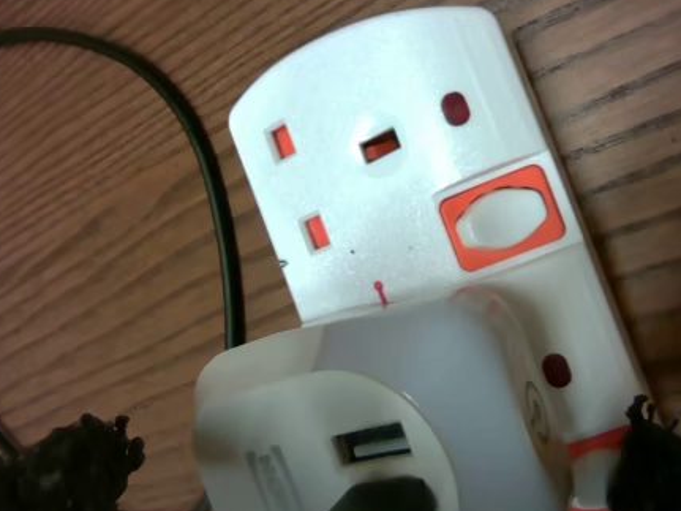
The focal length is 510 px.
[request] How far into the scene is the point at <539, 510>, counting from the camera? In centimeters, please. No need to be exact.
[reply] About 7 cm
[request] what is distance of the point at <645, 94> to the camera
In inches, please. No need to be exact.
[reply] About 4 in
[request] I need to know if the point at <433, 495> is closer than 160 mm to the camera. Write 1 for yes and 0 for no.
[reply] 1
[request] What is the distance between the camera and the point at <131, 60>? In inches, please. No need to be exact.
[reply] About 7 in
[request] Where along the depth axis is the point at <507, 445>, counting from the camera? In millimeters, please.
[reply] About 71 mm
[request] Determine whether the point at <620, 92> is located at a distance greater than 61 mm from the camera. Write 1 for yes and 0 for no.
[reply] 1
